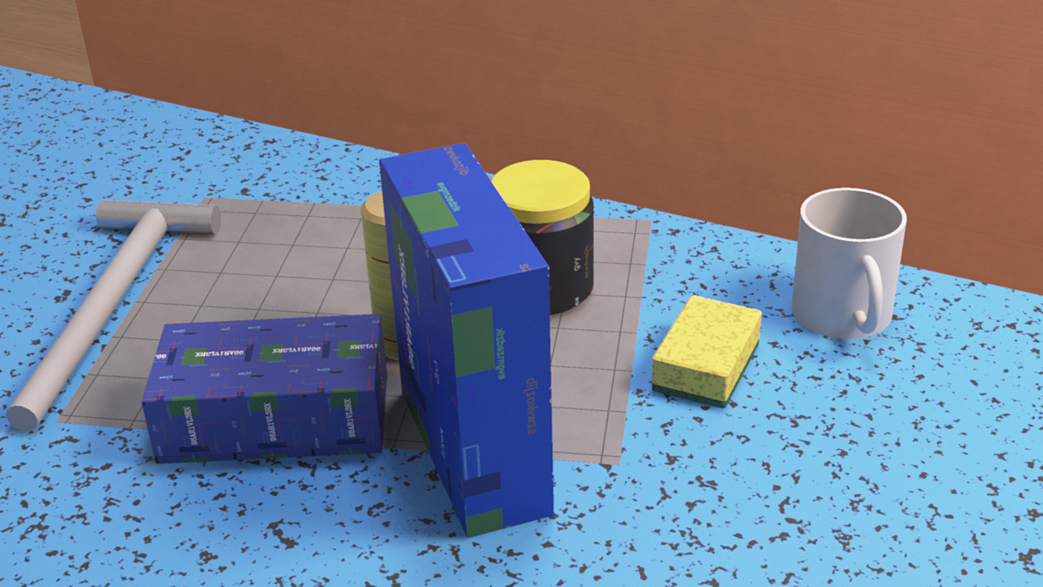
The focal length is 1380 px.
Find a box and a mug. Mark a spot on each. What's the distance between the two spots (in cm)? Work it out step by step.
Box: pixel (267, 389), depth ≈ 98.2 cm
Mug: pixel (846, 267), depth ≈ 107.3 cm
Offset across the image ≈ 44.2 cm
Depth offset = 107.3 - 98.2 = 9.1 cm
Distance = √(offset across the image² + depth offset²) = √(44.2² + 9.1²) = 45.1 cm
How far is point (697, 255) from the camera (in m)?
1.219
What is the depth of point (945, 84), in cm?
138.9
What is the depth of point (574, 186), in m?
1.116
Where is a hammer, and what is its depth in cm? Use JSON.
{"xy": [106, 293], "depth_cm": 115.4}
